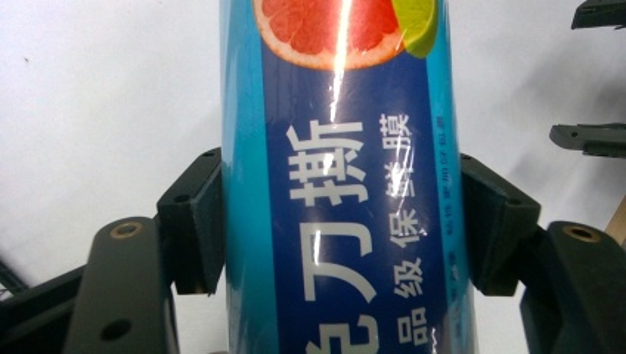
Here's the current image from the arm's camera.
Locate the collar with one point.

I can't see the collar here.

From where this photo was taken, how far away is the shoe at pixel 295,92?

I can't spot any shoe.

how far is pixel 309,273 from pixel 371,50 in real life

Best guess: 4.8 centimetres.

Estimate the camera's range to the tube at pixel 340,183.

Roughly 6.5 centimetres from the viewpoint.

